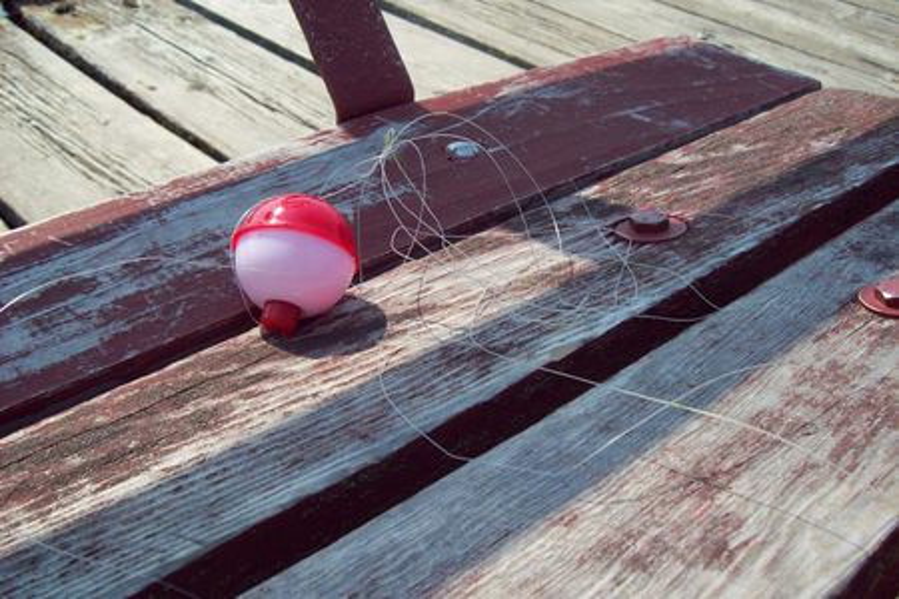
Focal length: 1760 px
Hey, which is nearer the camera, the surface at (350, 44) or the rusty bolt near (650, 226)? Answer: The rusty bolt near (650, 226).
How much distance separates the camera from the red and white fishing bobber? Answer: 0.533 meters.
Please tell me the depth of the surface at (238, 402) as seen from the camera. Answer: 0.513 meters.
